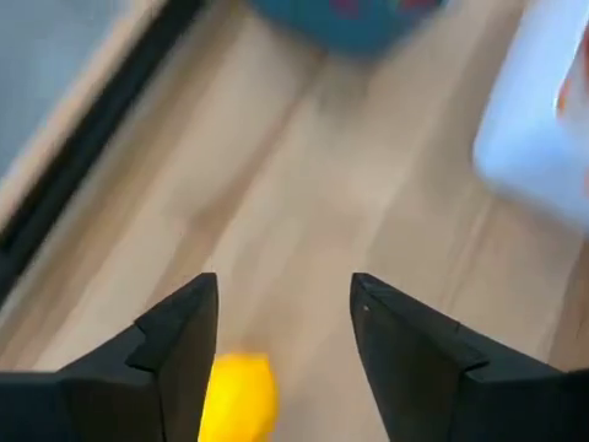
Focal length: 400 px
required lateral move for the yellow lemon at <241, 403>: Left.
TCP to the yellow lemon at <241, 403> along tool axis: 6.9 centimetres.
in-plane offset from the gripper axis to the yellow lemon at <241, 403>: Left by 1.7 centimetres; down by 10.6 centimetres.
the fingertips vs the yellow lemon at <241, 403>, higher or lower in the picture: Higher.
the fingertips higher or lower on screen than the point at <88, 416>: Higher.
